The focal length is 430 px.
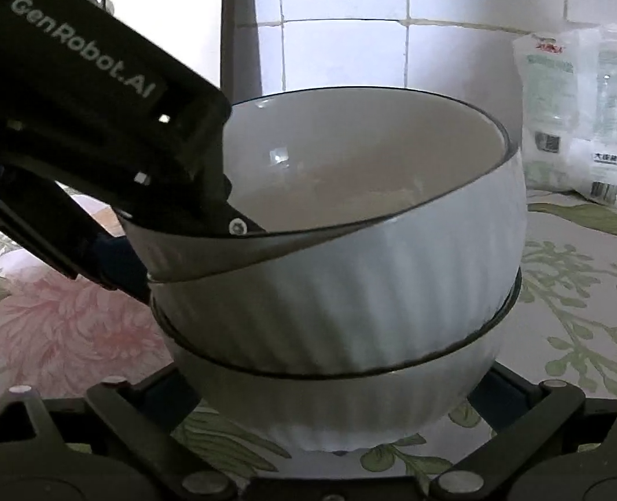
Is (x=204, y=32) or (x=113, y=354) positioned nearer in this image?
(x=113, y=354)

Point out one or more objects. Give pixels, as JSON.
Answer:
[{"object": "bottom bowl", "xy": [339, 409]}]

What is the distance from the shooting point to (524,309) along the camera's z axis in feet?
0.583

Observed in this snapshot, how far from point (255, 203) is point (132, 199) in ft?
0.227

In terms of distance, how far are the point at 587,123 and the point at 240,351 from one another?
310mm

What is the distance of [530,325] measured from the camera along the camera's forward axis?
168 mm

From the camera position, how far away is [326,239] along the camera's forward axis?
6.3 cm

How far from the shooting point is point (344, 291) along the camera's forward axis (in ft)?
0.219

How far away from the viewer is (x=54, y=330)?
0.189 metres

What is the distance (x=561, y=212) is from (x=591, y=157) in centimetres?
5.9

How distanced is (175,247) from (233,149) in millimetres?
86

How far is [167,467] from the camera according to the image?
2.31 inches

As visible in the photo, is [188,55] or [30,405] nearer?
[30,405]

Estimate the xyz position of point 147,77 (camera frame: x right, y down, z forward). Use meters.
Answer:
(-0.029, -0.031, 0.069)

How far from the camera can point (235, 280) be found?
0.230ft

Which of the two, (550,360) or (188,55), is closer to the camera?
(550,360)

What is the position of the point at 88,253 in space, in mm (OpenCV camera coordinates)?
(-83, 0, 148)

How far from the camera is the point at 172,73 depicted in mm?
71
